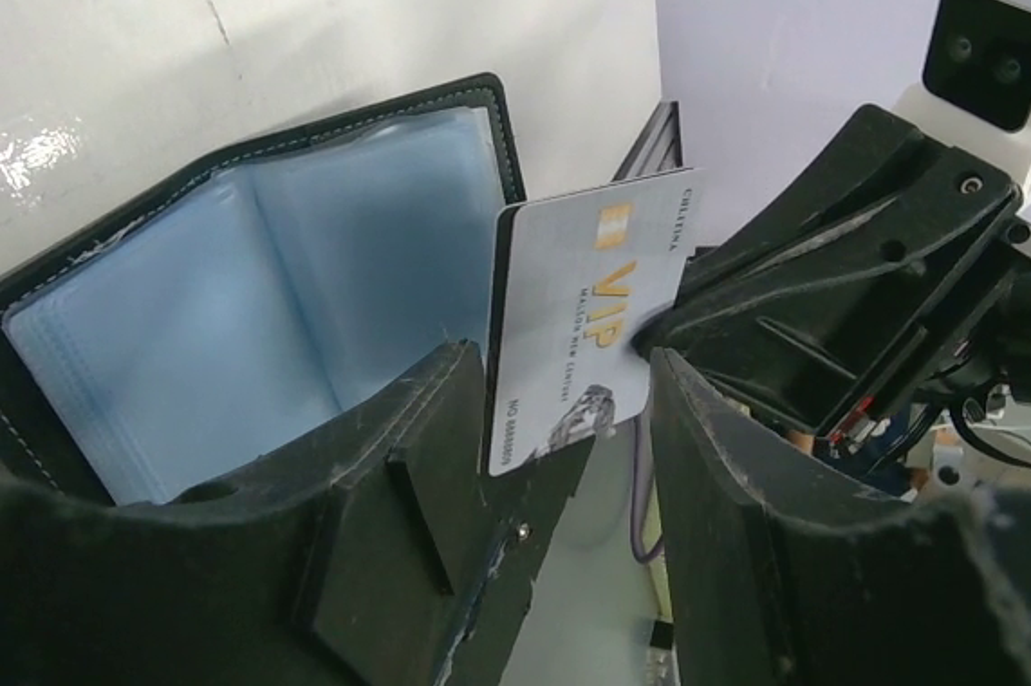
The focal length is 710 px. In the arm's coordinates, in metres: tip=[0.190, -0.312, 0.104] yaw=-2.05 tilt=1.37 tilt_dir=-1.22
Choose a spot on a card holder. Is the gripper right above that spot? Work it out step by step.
Card holder: at (271, 287)
Going straight down, the gripper lands at: (224, 330)
Offset right in the image ≈ 0.016 m
Offset up in the image ≈ 0.009 m
Image right, in the arm's axes = (cos(yaw), sin(yaw)) = (cos(-2.05), sin(-2.05)) = (-0.461, -0.887)
Image up, in the arm's axes = (-sin(yaw), cos(yaw)) = (0.887, -0.461)
Move = offset right × image right + offset up × image up = 0.016 × (-0.461, -0.887) + 0.009 × (0.887, -0.461) = (0.001, -0.018) m
Goal = tip + move = (0.190, -0.312) + (0.001, -0.018) = (0.191, -0.330) m
Length of the move = √(0.001² + (-0.018)²) = 0.018 m
Lined up (within 0.02 m)? 0.018 < 0.02, so yes
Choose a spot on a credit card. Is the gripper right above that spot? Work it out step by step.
Credit card: at (587, 287)
Going straight down, the gripper lands at: (224, 330)
Offset right in the image ≈ 0.024 m
Offset up in the image ≈ 0.011 m
Image right, in the arm's axes = (cos(yaw), sin(yaw)) = (cos(-2.05), sin(-2.05)) = (-0.461, -0.887)
Image up, in the arm's axes = (-sin(yaw), cos(yaw)) = (0.887, -0.461)
Move = offset right × image right + offset up × image up = 0.024 × (-0.461, -0.887) + 0.011 × (0.887, -0.461) = (-0.001, -0.026) m
Goal = tip + move = (0.190, -0.312) + (-0.001, -0.026) = (0.189, -0.338) m
Length of the move = √((-0.001)² + (-0.026)²) = 0.026 m
Lined up (within 0.02 m)? 0.026 ≥ 0.02, so no
